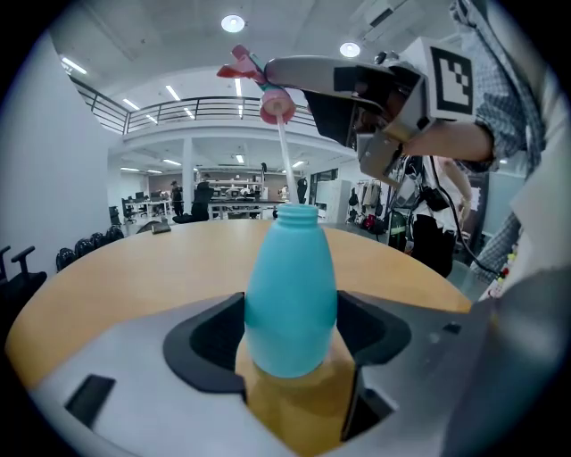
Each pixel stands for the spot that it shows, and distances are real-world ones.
Pixel <250, 265> and pixel <372, 293> sit about 234 millimeters from each other.
The image puts pixel <400, 246> at a depth of 1196 millimeters.
From the viewpoint of this photo, pixel <372, 293> is 188 millimeters away.
By my estimate, pixel <250, 265> is 270 millimeters from the camera.
